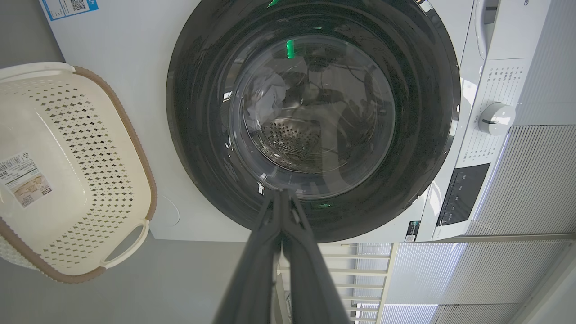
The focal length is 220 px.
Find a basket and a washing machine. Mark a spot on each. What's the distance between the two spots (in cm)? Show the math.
Basket: at (78, 189), depth ≈ 40.6 cm
Washing machine: at (303, 96), depth ≈ 39.7 cm
Difference in the image plane ≈ 45.8 cm
Depth difference = 40.6 − 39.7 = 0.9 cm
Total distance = √(difference in the image plane² + depth difference²) = √(45.8² + 0.9²) = 45.8 cm
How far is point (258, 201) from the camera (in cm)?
42.7
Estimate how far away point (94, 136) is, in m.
0.387
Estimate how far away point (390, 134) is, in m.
0.374
